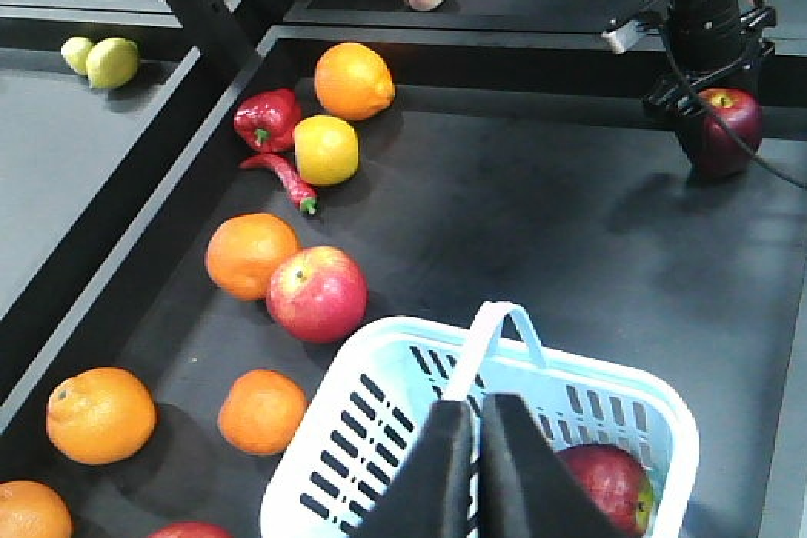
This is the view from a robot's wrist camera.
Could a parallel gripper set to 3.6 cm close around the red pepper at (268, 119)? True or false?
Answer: False.
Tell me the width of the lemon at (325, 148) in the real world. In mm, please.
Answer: Roughly 71 mm.
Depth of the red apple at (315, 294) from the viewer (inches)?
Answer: Roughly 28.5 in.
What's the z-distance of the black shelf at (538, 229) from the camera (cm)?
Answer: Roughly 79.5 cm.
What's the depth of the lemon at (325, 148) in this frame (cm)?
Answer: Roughly 86.4 cm.
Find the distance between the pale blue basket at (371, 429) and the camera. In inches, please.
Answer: Roughly 23.9 in.
